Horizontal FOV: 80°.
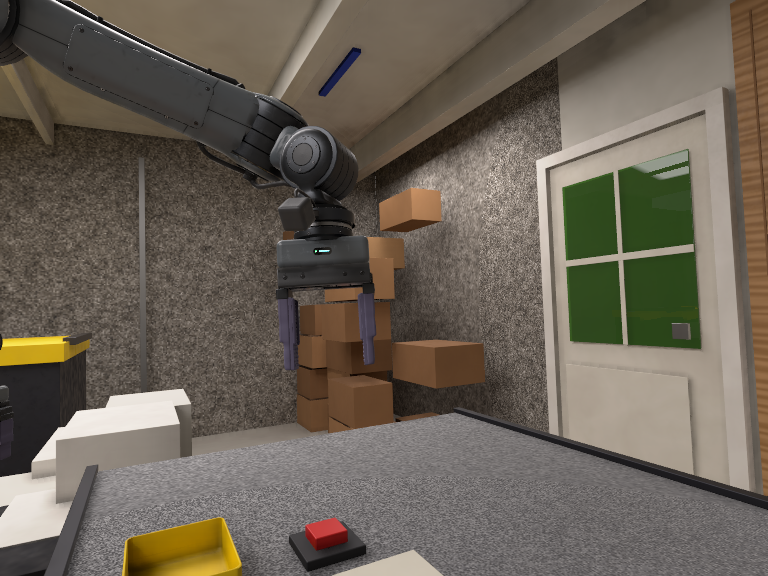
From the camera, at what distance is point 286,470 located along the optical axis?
1.035 m

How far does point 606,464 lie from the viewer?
1.005 m

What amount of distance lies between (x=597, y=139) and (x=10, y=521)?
313.8 cm

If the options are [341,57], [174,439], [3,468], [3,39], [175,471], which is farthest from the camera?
[341,57]

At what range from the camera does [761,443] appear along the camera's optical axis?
209.4 cm

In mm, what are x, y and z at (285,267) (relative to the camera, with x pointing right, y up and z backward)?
(-101, 21, -472)

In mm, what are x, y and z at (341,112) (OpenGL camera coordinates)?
(-380, 1570, -4118)

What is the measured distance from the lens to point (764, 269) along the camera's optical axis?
207.7cm

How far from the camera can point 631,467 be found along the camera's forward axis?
38.60 inches

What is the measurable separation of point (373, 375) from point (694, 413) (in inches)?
100.48

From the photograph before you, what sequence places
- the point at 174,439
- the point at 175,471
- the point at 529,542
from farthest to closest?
the point at 174,439 > the point at 175,471 > the point at 529,542

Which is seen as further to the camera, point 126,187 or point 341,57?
point 126,187

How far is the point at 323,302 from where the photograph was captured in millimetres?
5220

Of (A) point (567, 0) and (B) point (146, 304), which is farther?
(B) point (146, 304)

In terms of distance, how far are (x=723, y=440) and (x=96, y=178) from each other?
16.667 feet

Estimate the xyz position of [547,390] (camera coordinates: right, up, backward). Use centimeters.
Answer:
(112.6, -70.6, -316.8)

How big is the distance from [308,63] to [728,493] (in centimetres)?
296.0

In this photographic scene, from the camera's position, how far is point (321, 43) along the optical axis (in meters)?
2.698

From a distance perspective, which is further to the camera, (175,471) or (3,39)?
(175,471)

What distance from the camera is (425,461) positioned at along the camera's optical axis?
1.064 metres

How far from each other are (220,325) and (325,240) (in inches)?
178.64

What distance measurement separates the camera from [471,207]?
3972mm

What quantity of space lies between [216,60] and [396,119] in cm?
156.8
